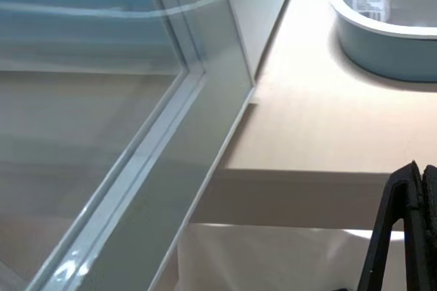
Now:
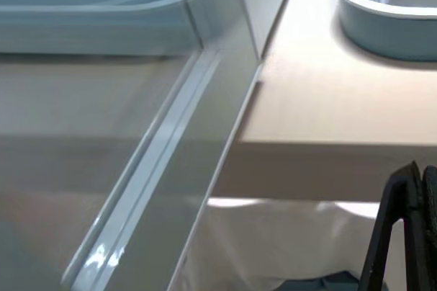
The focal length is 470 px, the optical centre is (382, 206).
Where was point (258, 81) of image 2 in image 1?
[250, 103]
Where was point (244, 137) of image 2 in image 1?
[233, 162]
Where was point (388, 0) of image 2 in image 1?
[388, 17]
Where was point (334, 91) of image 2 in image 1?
[331, 114]
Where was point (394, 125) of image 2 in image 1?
[395, 152]
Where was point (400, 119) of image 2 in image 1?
[401, 146]
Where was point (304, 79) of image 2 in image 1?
[299, 101]
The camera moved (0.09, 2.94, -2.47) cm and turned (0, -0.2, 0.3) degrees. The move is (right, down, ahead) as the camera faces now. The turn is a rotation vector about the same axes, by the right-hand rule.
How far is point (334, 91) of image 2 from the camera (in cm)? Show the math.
In image 1: (331, 114)
Lens distortion: small
Without the rotation = (331, 114) rotated by (0, 0.2, -0.3) degrees = (332, 114)
Shift in y = 114 - 91 = 23 px
Pixels from centre = 114 - 206 = -92 px
Depth = (focal length · move down - pixels from centre · move ahead) / shift = (470 · 2.94 - (-92) · (-2.47)) / 23 = (1381.8 - 227.24) / 23 = 1154.56 / 23 = 50.2 cm
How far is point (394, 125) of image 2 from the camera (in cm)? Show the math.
In image 1: (395, 152)
Lens distortion: small
Without the rotation = (395, 152) rotated by (0, 0.2, -0.3) degrees = (396, 152)
Shift in y = 152 - 125 = 27 px
Pixels from centre = 152 - 206 = -54 px
Depth = (focal length · move down - pixels from centre · move ahead) / shift = (470 · 2.94 - (-54) · (-2.47)) / 27 = (1381.8 - 133.38) / 27 = 1248.42 / 27 = 46.2 cm
